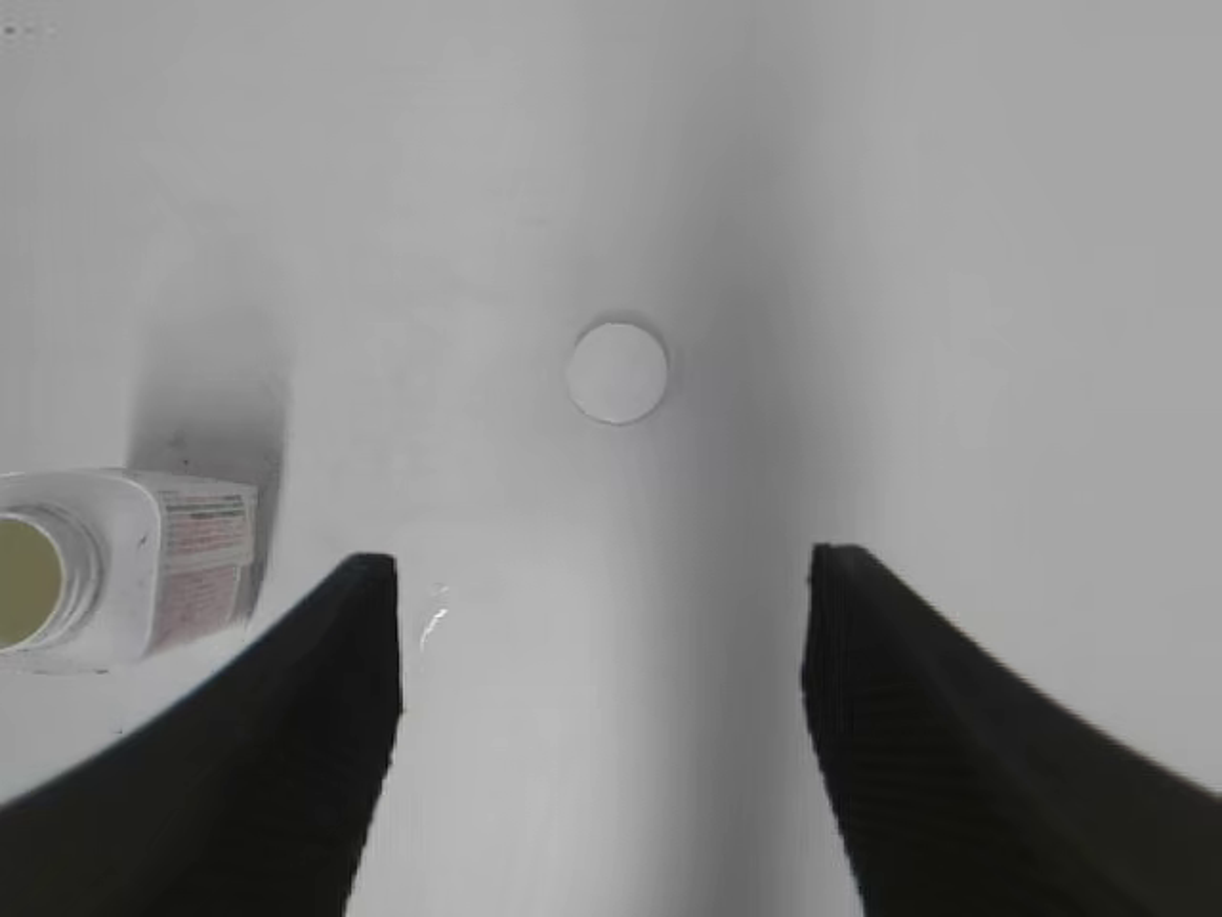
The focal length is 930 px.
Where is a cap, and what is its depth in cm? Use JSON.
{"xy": [621, 373], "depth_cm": 36.0}
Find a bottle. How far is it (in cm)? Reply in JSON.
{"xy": [134, 570], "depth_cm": 26.5}
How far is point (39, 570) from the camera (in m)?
0.24
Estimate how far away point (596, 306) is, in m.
0.36
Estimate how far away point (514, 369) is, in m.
0.36
